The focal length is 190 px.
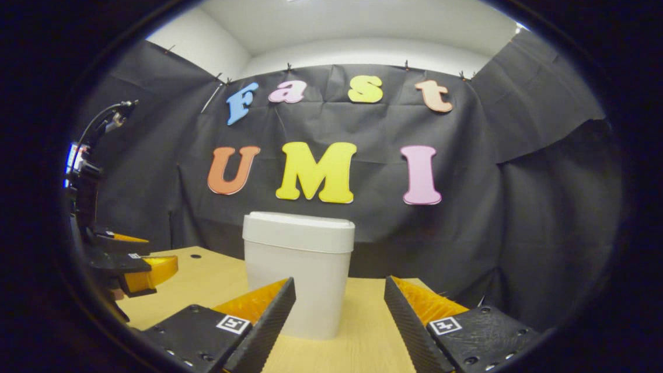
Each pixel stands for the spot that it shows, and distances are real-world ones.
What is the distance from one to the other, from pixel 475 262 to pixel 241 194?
1167 millimetres

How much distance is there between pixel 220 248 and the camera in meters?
0.801

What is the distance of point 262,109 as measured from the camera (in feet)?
3.150

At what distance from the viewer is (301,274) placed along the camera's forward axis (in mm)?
279

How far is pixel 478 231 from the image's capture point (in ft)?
2.019

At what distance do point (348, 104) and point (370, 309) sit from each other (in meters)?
1.001

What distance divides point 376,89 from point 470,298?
4.363ft

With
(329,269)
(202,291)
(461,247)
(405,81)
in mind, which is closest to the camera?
(329,269)

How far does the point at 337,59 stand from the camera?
1012 mm

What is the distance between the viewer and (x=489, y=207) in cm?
61.8

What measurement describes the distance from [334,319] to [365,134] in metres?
0.804

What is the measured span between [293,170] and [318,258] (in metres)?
0.611

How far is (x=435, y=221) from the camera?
676mm

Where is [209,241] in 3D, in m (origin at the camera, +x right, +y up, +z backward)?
(-0.672, -0.322, -0.817)

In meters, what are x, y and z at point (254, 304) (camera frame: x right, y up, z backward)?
(-0.051, -0.082, -0.088)

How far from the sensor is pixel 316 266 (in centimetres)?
27.9

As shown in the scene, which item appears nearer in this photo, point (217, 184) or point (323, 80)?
point (217, 184)

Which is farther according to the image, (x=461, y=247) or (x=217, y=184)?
(x=217, y=184)

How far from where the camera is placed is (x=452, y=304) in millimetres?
73

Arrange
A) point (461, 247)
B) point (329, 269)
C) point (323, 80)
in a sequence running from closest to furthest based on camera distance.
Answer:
point (329, 269), point (461, 247), point (323, 80)

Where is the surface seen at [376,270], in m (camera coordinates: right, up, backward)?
(0.185, -0.399, -0.699)

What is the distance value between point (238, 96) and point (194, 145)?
18.40 inches

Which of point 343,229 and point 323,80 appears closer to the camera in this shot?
point 343,229
